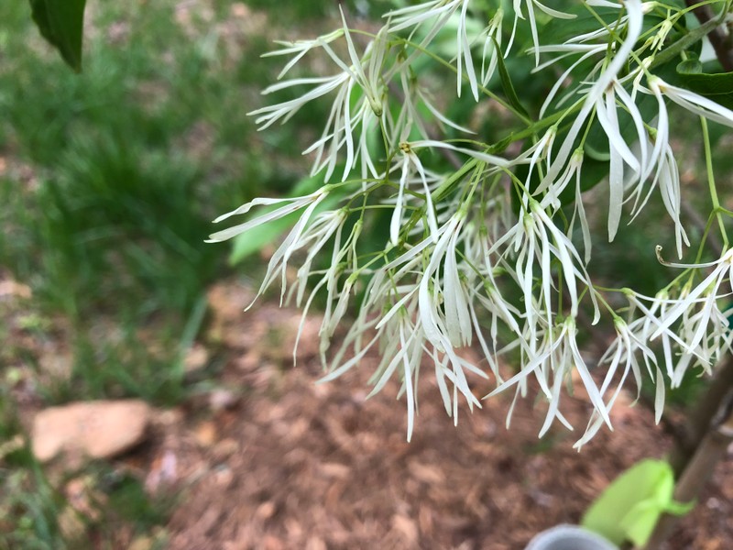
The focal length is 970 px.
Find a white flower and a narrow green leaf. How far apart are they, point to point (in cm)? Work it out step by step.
White flower: pixel (558, 373), depth ≈ 22.0 cm
Narrow green leaf: pixel (508, 82), depth ≈ 21.9 cm
Difference across the image ≈ 6.7 cm
Depth difference = 22.0 − 21.9 = 0.1 cm
Straight-line distance = √(difference across the image² + depth difference²) = √(6.7² + 0.1²) = 6.7 cm
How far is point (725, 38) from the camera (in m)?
0.23
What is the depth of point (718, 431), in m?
0.32
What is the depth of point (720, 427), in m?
0.32
